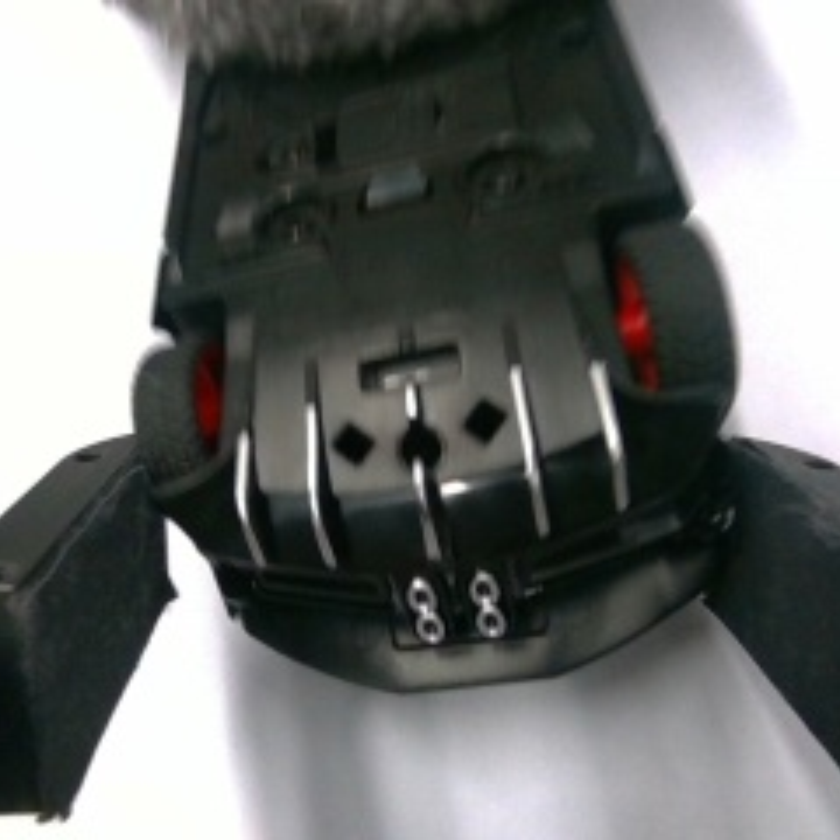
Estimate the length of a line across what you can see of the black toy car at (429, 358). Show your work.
Real span ≈ 7.6 cm
Opposite edges: (371, 61), (493, 679)
Span in pixels = √((493 - 371)² + (679 - 61)²) = 630 px
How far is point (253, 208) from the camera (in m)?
0.089
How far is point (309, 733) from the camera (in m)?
0.111
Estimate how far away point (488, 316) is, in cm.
7.7
